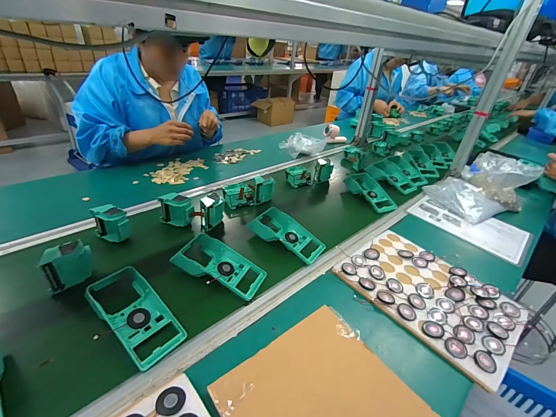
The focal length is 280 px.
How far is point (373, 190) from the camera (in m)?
0.915
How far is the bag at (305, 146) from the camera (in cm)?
122.8
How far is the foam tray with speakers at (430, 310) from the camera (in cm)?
59.3
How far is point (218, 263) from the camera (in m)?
0.562
